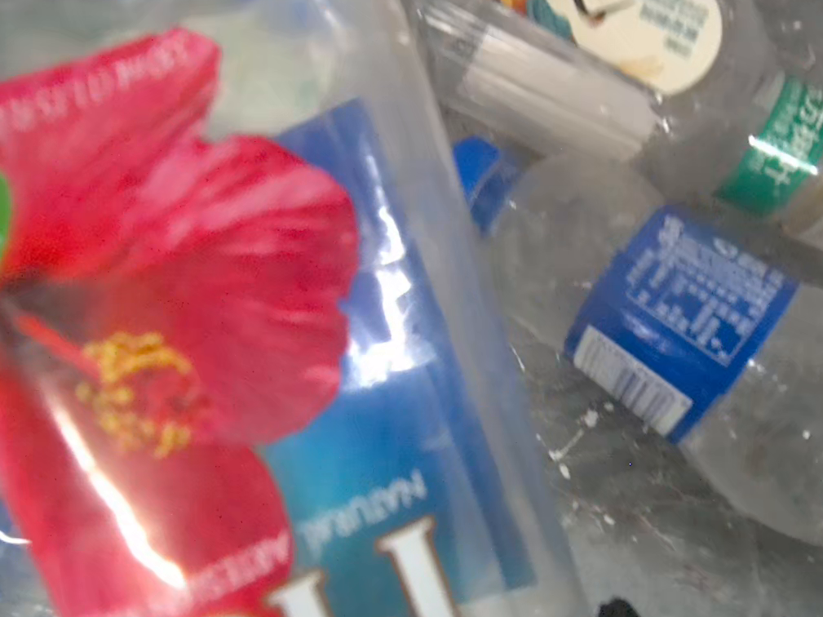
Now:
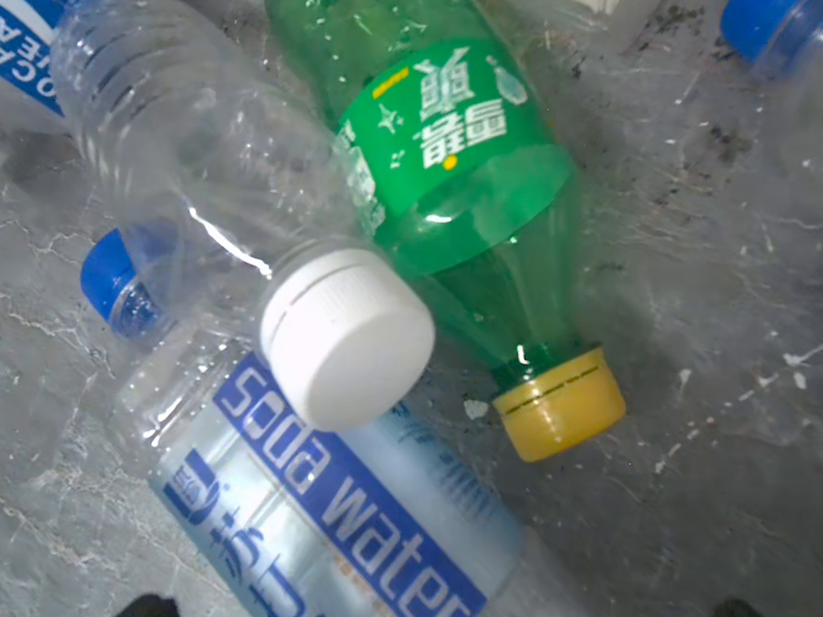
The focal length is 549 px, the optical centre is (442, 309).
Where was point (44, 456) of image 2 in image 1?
out of view
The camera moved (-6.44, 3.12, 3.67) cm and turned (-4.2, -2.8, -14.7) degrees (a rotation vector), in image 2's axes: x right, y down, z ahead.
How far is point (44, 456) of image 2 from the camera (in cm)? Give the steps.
Same point in image 1: out of view, so can't triangulate
Depth by eye ≈ 20.0 cm
